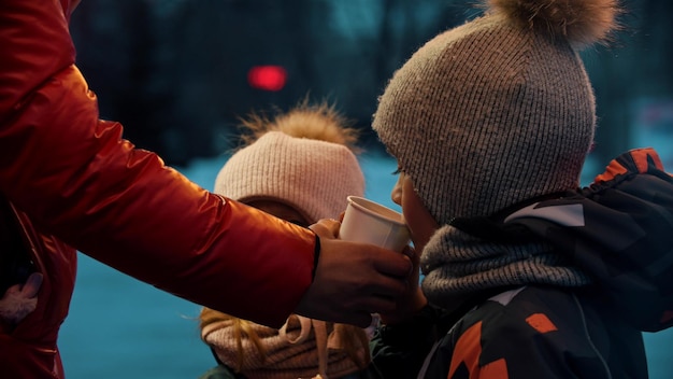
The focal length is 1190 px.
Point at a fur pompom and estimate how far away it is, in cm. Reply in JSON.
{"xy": [304, 125], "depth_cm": 160.4}
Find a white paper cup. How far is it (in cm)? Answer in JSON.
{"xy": [373, 225], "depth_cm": 118.8}
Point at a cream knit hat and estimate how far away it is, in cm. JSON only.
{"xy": [296, 164], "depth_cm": 148.3}
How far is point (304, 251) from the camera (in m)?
1.150
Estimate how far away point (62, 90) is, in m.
1.088
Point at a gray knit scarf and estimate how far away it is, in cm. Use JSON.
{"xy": [487, 266], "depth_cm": 110.9}
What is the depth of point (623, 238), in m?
1.069
